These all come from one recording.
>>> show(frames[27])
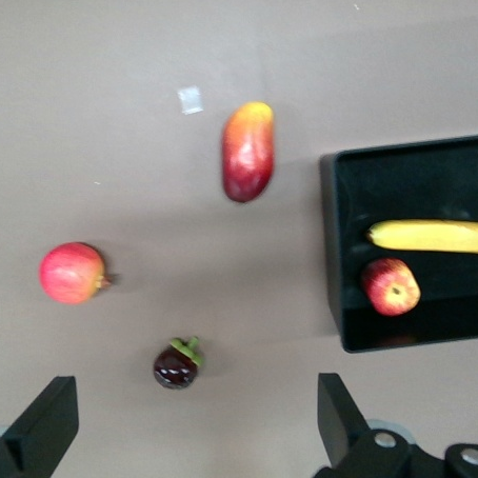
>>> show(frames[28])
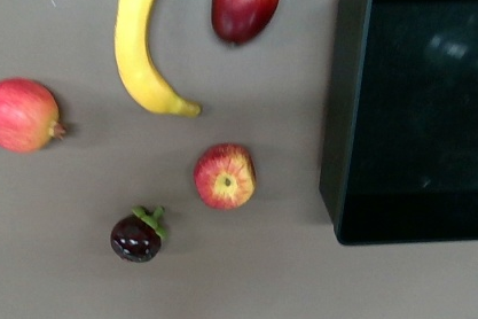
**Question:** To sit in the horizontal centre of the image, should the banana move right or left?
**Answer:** right

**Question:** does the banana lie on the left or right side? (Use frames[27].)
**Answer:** right

